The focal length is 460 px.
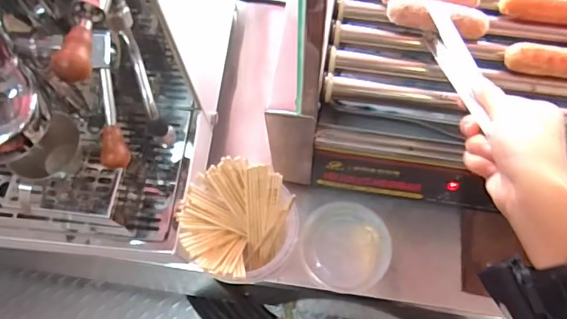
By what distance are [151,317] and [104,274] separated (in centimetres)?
19.9

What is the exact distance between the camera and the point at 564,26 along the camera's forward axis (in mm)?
523

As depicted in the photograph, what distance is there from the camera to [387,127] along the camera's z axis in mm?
544

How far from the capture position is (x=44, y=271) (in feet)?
4.49

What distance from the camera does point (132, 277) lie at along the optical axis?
53.23 inches

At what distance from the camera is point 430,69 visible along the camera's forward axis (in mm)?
535

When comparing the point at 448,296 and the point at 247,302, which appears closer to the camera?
the point at 448,296

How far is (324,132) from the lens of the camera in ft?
1.69

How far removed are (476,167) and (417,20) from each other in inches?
7.89

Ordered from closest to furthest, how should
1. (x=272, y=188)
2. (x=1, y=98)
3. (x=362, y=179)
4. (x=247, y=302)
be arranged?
(x=1, y=98), (x=272, y=188), (x=362, y=179), (x=247, y=302)

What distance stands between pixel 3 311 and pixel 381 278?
4.034 feet

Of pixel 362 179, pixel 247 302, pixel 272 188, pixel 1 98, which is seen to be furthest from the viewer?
pixel 247 302

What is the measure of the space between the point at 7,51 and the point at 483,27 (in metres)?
0.47

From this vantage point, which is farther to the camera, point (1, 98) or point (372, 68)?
point (372, 68)

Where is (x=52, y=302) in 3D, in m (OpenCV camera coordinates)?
(-0.677, 0.420, 1.344)

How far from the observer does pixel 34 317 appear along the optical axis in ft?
4.38

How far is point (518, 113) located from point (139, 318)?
1.22 m

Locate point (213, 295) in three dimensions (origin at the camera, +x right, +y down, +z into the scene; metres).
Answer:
(-0.197, 0.386, 1.296)

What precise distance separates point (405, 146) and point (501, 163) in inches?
6.36

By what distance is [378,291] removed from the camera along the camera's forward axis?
618mm

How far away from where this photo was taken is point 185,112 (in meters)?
0.57

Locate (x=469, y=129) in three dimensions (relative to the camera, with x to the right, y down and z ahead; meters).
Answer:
(0.163, -0.026, 0.406)

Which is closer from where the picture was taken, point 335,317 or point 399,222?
point 399,222
